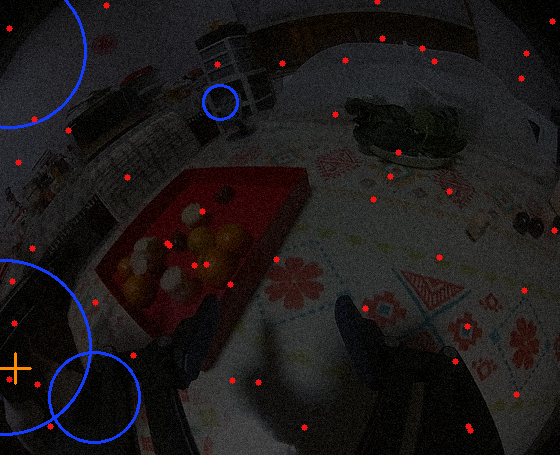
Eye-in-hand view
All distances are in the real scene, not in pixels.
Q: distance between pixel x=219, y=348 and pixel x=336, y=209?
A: 18.5 centimetres
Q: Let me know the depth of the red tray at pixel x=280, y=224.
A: 21.0 centimetres
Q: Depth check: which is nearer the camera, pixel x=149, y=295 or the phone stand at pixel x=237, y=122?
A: pixel x=149, y=295
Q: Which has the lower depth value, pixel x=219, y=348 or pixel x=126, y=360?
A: pixel x=126, y=360
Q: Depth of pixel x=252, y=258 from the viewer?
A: 17.8 centimetres
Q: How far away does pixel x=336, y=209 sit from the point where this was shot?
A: 23.4 centimetres
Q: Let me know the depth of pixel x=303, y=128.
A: 42.1 centimetres
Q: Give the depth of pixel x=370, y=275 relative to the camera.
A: 17.1 centimetres
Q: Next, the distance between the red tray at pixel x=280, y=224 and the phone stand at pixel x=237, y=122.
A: 40.0 centimetres
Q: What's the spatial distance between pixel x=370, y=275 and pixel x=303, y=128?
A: 37.3 centimetres
